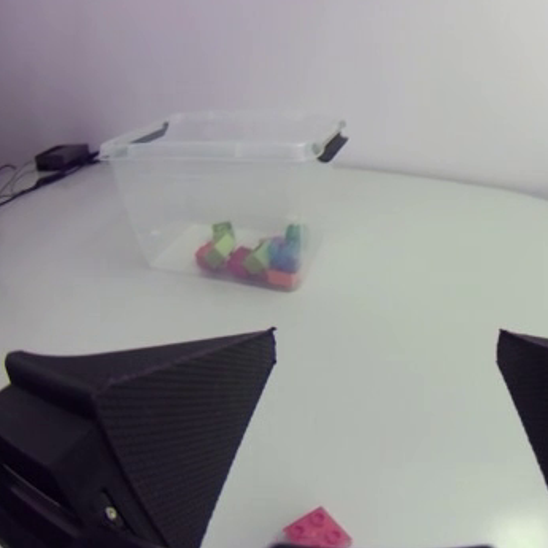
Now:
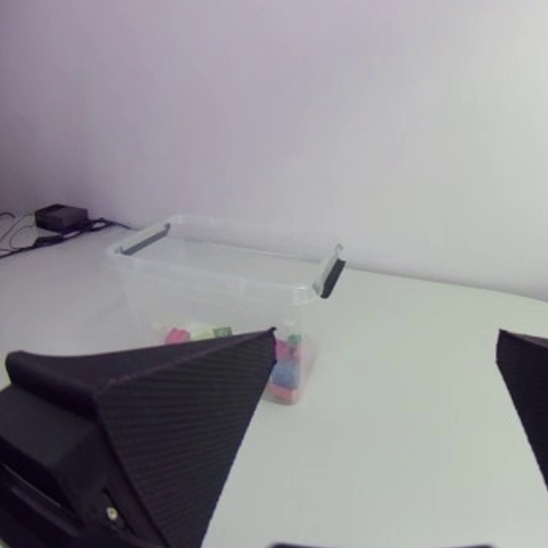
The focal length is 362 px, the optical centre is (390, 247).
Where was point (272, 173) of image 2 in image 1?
[272, 79]
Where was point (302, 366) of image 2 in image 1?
[303, 248]
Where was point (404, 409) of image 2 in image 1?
[410, 292]
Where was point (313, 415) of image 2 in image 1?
[314, 299]
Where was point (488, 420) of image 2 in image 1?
[500, 306]
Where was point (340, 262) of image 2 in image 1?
[342, 138]
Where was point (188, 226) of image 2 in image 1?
[186, 123]
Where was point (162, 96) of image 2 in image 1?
[159, 18]
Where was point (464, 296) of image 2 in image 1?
[472, 194]
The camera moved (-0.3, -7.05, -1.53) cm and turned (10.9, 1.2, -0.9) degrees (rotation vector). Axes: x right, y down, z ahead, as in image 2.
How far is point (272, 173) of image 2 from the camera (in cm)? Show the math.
In image 1: (272, 79)
Lens distortion: too large to triangulate
Depth by eye ≈ 79.0 cm
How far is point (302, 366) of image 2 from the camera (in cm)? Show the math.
In image 1: (303, 248)
Lens distortion: too large to triangulate
Depth by eye ≈ 40.0 cm
